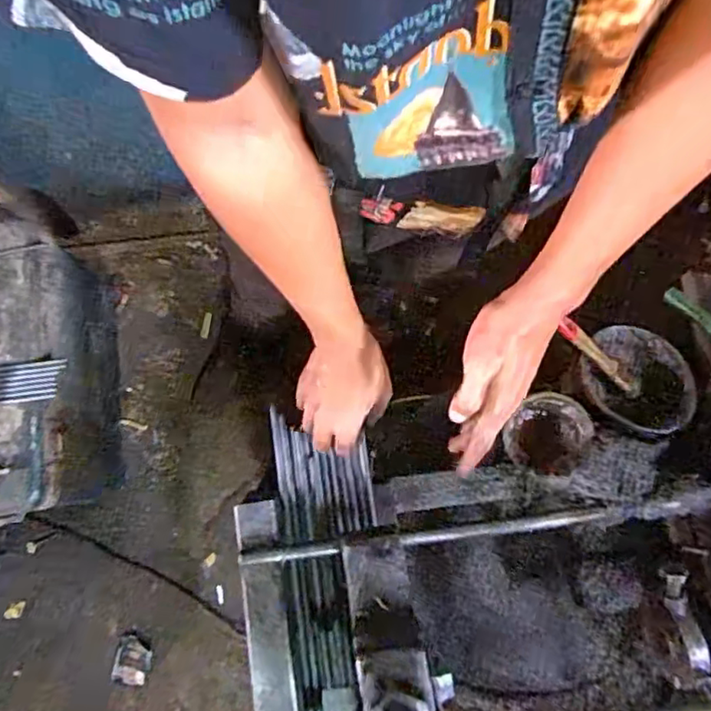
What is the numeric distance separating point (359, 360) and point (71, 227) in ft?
2.902

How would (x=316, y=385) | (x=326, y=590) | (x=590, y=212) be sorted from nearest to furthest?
(x=590, y=212)
(x=316, y=385)
(x=326, y=590)

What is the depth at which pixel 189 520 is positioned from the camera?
49.43 inches

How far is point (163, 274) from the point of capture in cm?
133.3

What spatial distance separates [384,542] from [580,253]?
0.318 meters

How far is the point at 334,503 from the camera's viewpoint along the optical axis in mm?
652

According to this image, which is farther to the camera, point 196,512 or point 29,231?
point 196,512

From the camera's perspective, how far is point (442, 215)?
522 mm

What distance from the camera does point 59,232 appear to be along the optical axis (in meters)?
1.148

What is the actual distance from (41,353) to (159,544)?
473 millimetres

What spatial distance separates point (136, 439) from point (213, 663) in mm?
484

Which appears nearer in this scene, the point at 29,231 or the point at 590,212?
the point at 590,212

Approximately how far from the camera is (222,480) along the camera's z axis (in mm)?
1298

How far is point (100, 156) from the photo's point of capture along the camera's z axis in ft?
3.343

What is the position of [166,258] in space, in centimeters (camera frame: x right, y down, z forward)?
(-42.8, -21.9, 133.2)

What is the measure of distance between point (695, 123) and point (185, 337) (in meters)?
1.174

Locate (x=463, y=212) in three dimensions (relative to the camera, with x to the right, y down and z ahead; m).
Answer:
(0.089, -0.120, 0.512)

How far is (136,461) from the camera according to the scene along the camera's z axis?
1.272 meters

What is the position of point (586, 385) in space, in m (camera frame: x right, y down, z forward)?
(0.249, 0.032, 0.678)

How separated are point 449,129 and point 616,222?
0.119 metres

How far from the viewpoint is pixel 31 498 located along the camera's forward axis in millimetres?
932

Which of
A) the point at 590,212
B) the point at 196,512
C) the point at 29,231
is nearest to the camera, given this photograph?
the point at 590,212

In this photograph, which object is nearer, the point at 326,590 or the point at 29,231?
the point at 326,590
